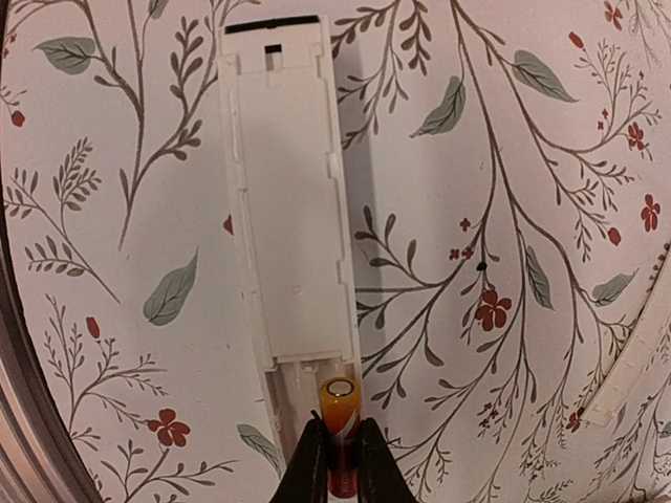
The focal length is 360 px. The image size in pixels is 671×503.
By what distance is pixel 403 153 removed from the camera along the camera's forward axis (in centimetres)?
10.8

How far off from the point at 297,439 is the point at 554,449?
0.129 meters

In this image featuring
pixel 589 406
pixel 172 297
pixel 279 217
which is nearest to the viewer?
pixel 279 217

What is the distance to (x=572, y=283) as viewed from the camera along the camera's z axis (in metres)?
0.121

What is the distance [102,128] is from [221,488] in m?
0.149

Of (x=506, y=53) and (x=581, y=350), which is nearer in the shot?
(x=506, y=53)

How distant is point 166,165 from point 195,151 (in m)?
0.011

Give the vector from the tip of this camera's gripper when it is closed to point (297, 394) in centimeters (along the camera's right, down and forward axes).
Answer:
(-1.4, -0.7, 1.1)

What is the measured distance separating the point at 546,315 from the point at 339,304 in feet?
0.290

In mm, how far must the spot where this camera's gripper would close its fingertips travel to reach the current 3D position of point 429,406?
46

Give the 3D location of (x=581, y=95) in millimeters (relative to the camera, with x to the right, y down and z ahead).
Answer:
(96, -60, 109)

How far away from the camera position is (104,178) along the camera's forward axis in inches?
3.99

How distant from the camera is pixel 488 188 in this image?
0.112 metres

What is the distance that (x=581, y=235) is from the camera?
4.66 inches

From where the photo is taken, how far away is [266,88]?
0.080m

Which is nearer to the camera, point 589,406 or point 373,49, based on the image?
point 373,49

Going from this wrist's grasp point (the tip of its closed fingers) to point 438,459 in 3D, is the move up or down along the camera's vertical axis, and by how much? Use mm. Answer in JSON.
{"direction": "down", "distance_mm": 37}

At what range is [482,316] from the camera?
120 mm

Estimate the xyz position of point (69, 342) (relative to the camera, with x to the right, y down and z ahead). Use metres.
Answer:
(-0.104, 0.036, 0.109)

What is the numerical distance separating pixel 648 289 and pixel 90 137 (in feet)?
0.798

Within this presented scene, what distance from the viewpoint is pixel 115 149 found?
0.329 feet

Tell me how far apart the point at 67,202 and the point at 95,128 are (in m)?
0.028

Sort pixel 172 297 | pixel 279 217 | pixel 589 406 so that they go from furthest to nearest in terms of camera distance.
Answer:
pixel 589 406
pixel 172 297
pixel 279 217

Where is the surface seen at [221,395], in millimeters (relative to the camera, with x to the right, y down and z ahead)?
(-42, 53, 117)

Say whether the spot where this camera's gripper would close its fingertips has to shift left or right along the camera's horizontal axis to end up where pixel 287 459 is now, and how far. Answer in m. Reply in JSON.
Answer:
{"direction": "left", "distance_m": 0.019}

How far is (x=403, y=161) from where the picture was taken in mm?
109
